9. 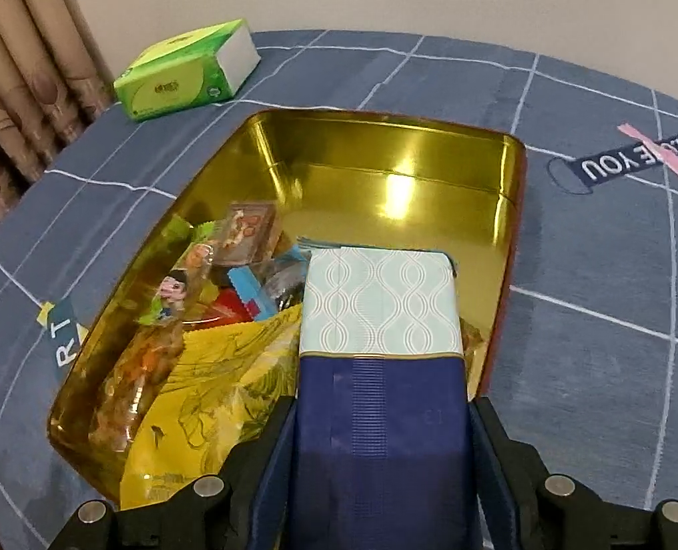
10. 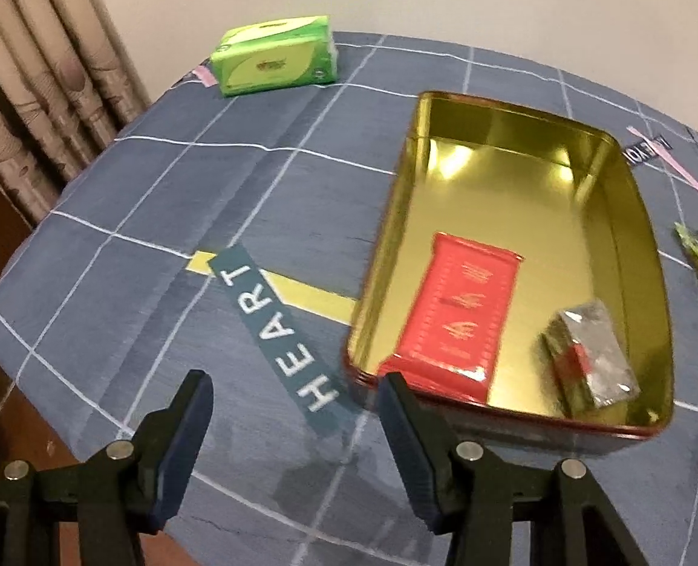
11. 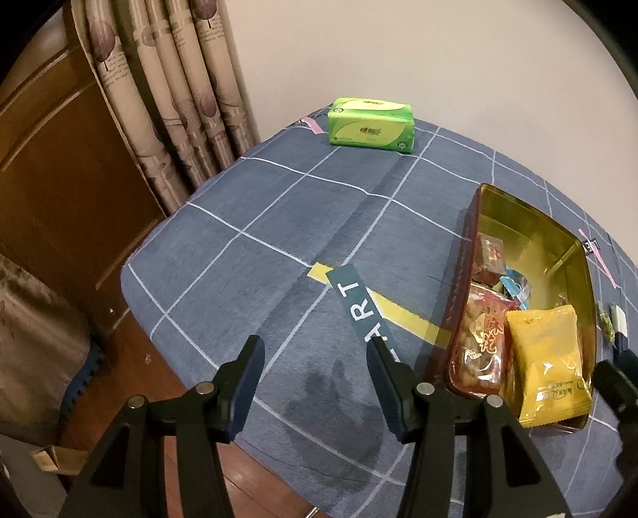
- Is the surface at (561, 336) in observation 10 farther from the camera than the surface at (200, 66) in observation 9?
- No.
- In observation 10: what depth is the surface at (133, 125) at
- About 37.7 cm.
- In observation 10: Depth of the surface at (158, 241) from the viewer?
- About 26.1 cm.
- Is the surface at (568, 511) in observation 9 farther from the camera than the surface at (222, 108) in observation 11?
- No.
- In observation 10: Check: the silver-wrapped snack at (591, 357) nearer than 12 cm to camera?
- No.
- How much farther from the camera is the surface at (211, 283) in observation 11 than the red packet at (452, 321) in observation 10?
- 3.8 cm.
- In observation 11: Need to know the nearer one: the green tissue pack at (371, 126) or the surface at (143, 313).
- The surface at (143, 313).
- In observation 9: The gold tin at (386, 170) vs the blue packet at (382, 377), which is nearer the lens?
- The blue packet.
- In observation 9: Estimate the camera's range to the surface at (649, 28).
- About 25.4 cm.
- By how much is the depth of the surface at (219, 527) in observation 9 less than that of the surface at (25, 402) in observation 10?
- 61.7 cm.
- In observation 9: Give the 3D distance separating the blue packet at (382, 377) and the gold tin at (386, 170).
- About 17.9 cm.
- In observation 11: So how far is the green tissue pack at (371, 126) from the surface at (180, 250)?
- About 31.6 cm.
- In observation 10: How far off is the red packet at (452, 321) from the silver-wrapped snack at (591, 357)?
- About 8.3 cm.
